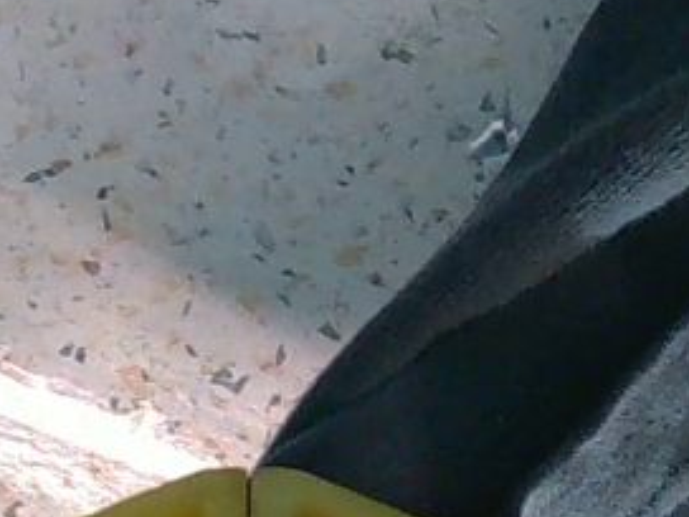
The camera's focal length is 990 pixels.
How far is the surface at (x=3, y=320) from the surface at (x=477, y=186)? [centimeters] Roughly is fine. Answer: 8 cm.
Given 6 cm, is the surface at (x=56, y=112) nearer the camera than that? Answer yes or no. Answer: No.
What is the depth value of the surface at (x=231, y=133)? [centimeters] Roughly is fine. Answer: 15 cm.
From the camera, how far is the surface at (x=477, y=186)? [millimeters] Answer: 157 mm.
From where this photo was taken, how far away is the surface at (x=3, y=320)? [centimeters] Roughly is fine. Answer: 15 cm.
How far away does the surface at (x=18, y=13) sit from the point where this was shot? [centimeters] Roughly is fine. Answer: 13 cm.
